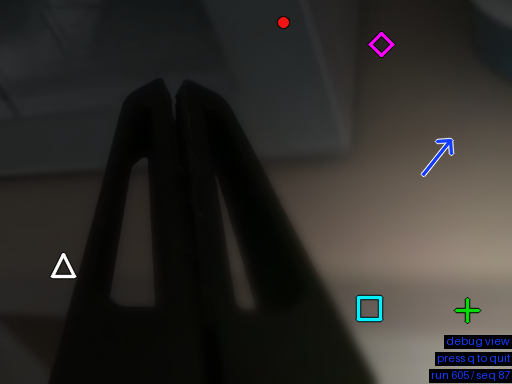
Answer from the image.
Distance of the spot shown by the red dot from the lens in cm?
42.5cm
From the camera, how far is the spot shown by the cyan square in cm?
49.7cm
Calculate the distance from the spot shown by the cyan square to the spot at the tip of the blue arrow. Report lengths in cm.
12.9cm
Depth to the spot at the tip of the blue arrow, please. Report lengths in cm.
49.4cm
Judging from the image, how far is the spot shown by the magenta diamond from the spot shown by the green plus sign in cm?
21.7cm
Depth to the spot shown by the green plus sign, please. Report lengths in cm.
48.6cm
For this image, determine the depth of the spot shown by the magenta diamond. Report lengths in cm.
56.8cm
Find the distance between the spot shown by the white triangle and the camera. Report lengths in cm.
52.4cm
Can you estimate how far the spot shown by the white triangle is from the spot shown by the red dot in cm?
25.6cm
